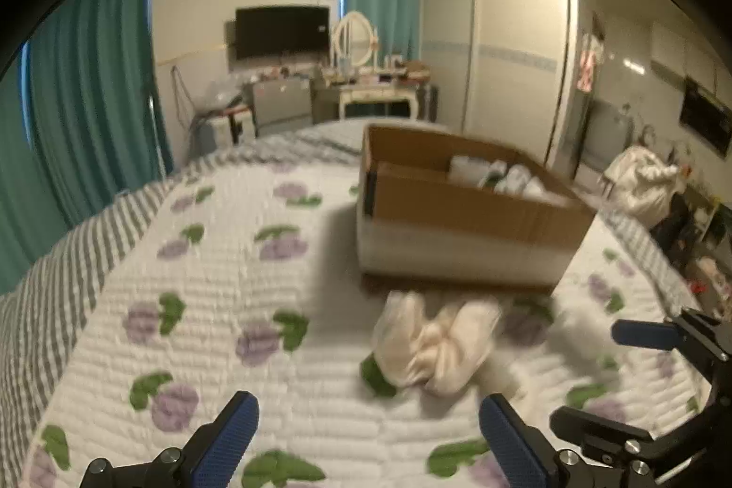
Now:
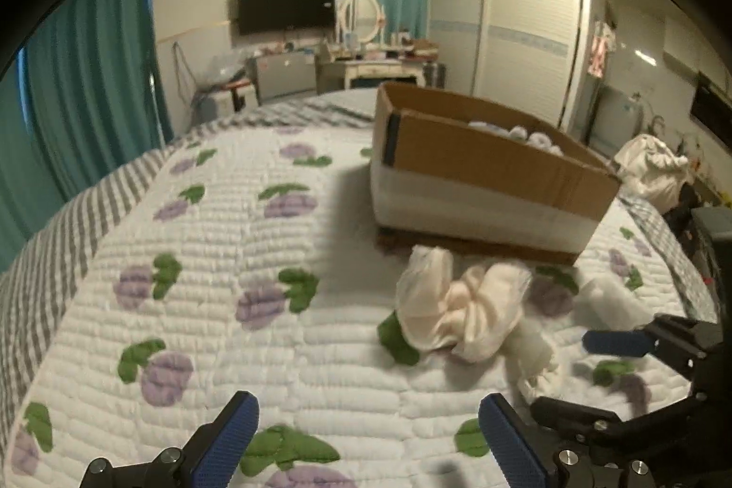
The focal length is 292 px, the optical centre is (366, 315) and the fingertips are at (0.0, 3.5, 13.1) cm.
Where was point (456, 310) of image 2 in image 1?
[429, 348]
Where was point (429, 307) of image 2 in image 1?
[402, 348]
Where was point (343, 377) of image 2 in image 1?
[330, 409]
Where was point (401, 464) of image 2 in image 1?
[378, 483]
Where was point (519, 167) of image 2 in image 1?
[491, 212]
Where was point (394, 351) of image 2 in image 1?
[375, 385]
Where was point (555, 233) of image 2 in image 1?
[530, 267]
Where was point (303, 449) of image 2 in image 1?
[295, 470]
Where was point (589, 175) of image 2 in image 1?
[560, 212]
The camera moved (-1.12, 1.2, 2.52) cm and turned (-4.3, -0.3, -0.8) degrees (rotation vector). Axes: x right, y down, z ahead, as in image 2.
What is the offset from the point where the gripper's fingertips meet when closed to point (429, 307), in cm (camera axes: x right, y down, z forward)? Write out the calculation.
Same point in image 1: (402, 348)
Lens distortion: small
With the camera's turn undone = (402, 348) rotated by (4.3, 0.3, 0.8) degrees = (403, 326)
Parallax in x = 403 - 429 = -26 px
Pixels from centre = 403 - 366 = 37 px
Depth = (focal length * move right - pixels from centre * move ahead) / parallax = (292 * (-1.12) - 37 * 2.52) / (-26) = (-327.04 - 93.24) / (-26) = -420.28 / (-26) = 16.2 cm
Right of the camera = (x - centre x) * depth / focal length = (429 - 366) * 16.2 / 292 = 3.5 cm
Down from the camera = (y - centre y) * depth / focal length = (307 - 315) * 16.2 / 292 = -0.4 cm
Offset = (right, down, depth) - fingertips = (3.5, -0.4, 16.2) - (0.0, 3.5, 13.1) = (3.5, -3.9, 3.1) cm
If I closed now, would that point be between the fingertips? no
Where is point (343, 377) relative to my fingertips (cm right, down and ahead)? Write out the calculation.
Same point in image 1: (330, 409)
Lens distortion: too large to triangulate
Depth: about 16.7 cm
Right of the camera = (x - centre x) * depth / focal length = (343 - 366) * 16.7 / 292 = -1.3 cm
Down from the camera = (y - centre y) * depth / focal length = (377 - 315) * 16.7 / 292 = 3.5 cm
Offset = (right, down, depth) - fingertips = (-1.3, 3.5, 16.7) - (0.0, 3.5, 13.1) = (-1.3, 0.0, 3.6) cm
If I closed now, would that point be between the fingertips? no
